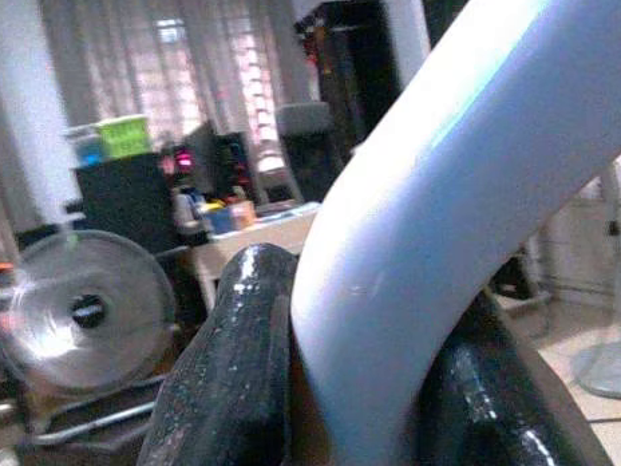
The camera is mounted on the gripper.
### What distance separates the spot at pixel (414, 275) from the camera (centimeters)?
6.1 centimeters.

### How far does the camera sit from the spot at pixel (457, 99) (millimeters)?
60 millimeters.

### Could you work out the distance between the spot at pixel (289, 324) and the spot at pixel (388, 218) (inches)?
0.8 inches.

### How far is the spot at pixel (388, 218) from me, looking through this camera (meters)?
0.061 meters.

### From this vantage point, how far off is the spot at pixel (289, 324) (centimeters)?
7.0 centimeters.

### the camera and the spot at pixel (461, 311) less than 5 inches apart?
Yes.

